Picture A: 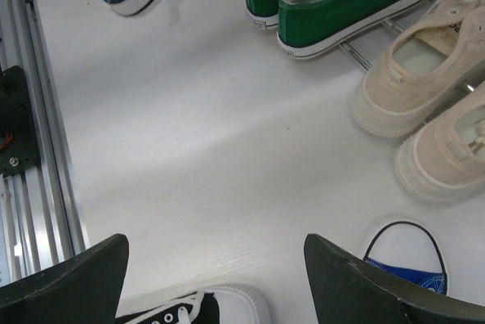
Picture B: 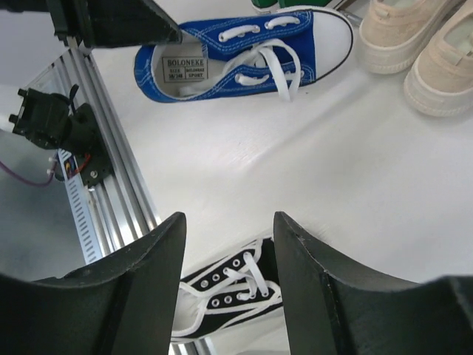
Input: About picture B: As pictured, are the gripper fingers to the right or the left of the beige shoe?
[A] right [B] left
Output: B
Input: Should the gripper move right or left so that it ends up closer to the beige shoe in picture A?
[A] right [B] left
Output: A
